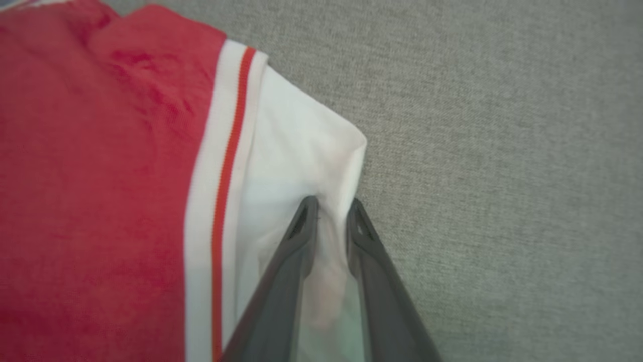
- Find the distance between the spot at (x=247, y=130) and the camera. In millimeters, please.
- about 91 millimeters
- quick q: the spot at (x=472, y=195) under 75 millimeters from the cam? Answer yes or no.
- no
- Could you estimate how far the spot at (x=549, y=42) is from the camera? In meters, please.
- about 0.110 meters
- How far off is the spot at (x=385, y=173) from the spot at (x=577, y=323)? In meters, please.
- about 0.113 meters
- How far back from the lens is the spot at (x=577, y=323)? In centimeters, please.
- about 10.4 centimeters
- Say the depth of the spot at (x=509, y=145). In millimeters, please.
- about 104 millimeters
